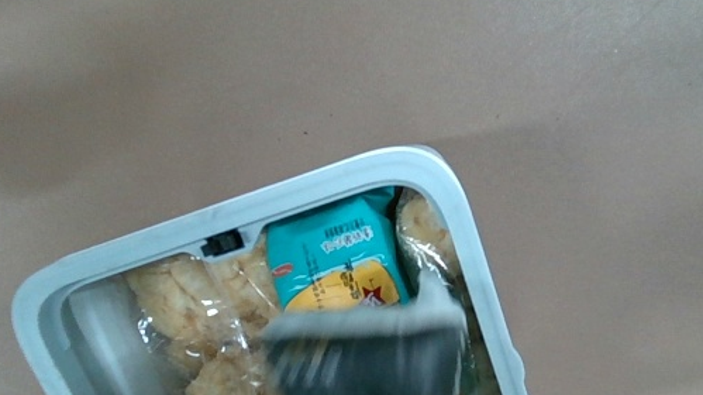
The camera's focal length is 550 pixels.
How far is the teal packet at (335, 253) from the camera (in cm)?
18.6
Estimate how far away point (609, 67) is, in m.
0.258
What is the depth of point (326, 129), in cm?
27.3
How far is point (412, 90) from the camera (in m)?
0.265
